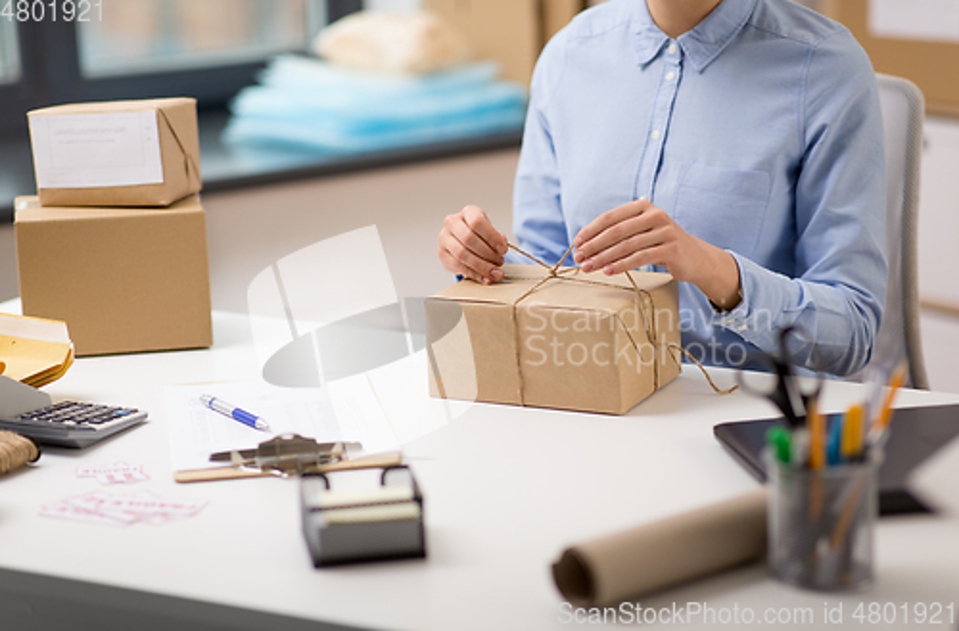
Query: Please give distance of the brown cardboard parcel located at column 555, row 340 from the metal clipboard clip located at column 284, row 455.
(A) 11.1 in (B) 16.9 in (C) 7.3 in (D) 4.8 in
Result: (A)
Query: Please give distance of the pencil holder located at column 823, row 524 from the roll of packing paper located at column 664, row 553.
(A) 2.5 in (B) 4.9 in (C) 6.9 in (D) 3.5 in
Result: (B)
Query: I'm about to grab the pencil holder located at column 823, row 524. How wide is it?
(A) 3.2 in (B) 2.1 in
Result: (A)
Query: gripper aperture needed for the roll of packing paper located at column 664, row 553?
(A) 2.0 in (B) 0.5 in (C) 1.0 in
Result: (A)
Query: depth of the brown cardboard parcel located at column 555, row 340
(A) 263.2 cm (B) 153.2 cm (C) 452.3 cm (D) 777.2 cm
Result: (B)
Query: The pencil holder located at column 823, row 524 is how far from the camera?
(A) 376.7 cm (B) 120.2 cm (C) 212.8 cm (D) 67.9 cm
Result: (B)
